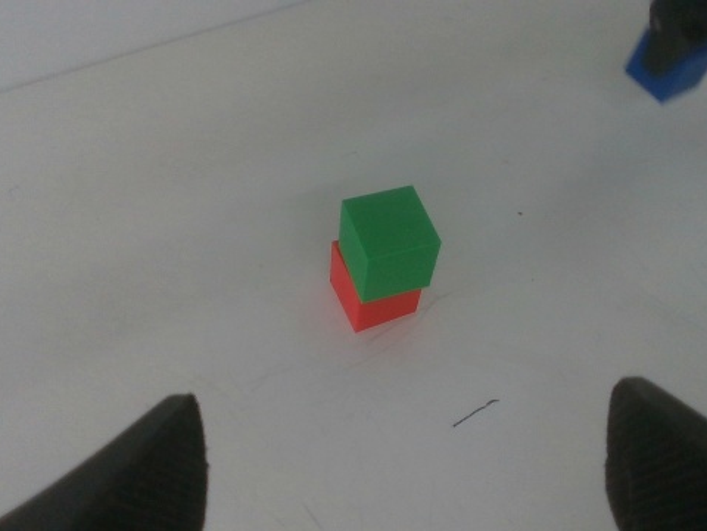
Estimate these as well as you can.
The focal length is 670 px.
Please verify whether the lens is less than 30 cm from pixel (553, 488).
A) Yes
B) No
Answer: B)
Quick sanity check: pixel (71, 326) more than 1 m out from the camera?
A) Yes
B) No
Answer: B)
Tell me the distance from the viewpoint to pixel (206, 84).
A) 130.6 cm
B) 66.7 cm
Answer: B)
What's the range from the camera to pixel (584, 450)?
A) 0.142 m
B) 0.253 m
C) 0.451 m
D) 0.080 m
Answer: C)
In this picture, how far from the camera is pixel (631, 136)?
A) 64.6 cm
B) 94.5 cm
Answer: A)
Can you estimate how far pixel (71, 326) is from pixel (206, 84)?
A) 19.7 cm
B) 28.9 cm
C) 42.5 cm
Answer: B)
